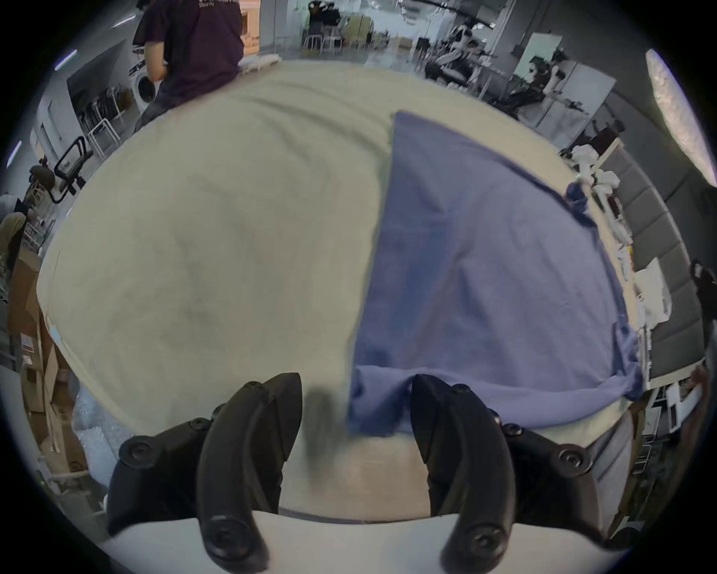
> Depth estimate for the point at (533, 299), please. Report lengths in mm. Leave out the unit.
186
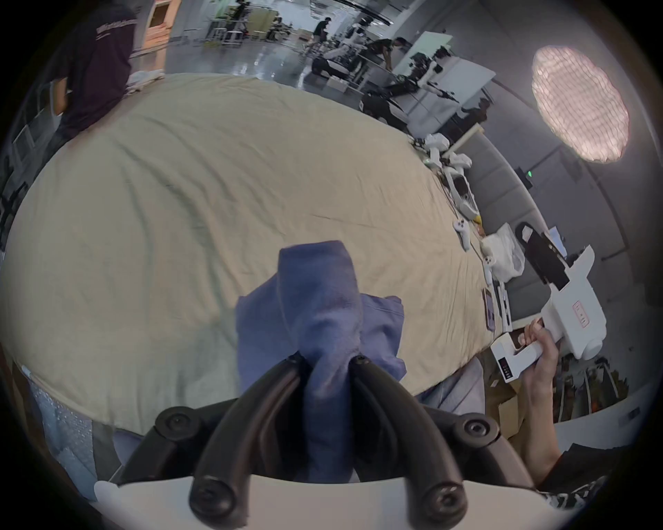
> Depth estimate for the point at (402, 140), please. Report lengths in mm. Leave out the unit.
852
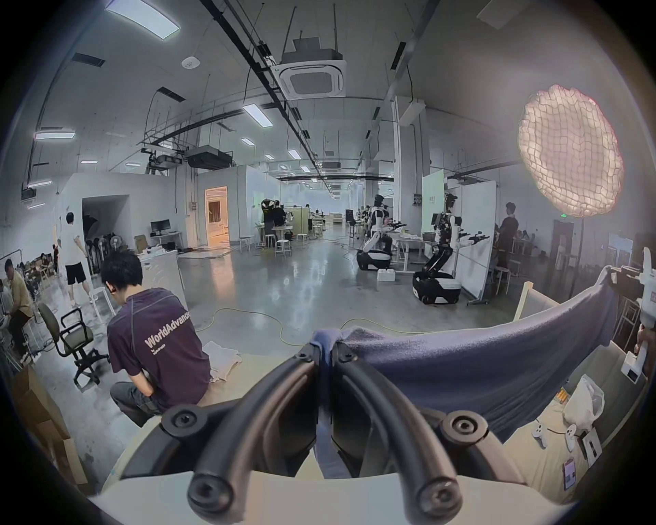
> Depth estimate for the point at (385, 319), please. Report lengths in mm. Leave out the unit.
2142
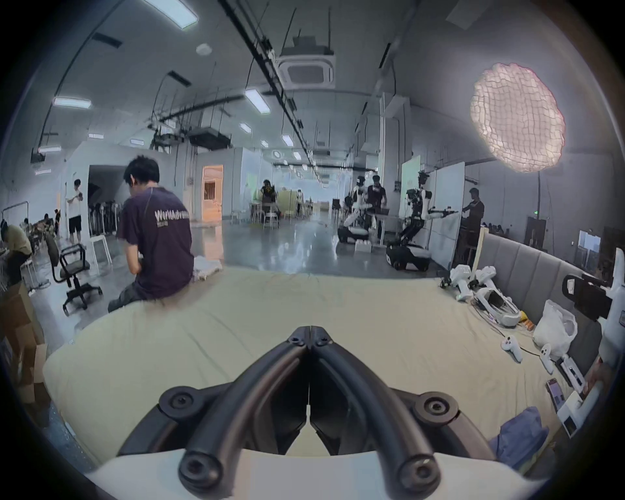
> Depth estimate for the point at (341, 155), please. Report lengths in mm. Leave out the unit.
6890
